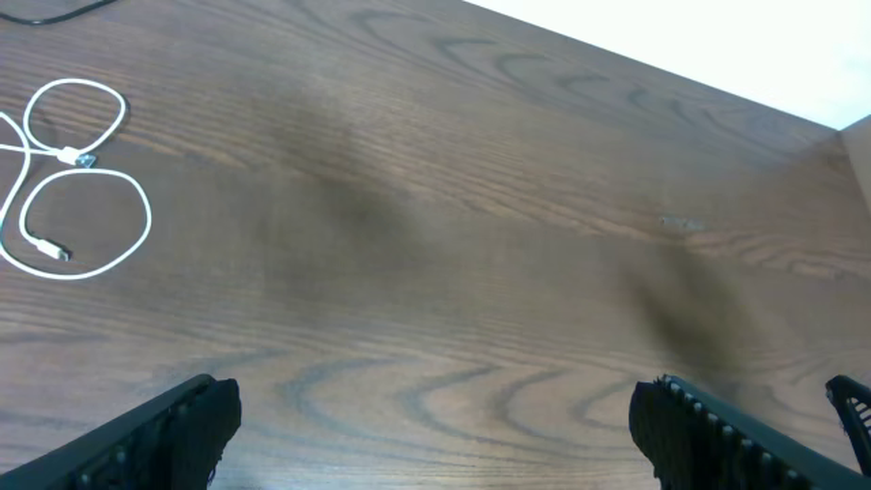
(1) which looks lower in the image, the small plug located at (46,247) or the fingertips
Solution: the fingertips
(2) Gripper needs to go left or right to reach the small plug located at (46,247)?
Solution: left
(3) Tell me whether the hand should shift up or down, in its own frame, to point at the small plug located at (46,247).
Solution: down
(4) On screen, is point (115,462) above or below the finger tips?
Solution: below
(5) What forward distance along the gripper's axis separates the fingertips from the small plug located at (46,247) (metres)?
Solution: about 0.258 metres
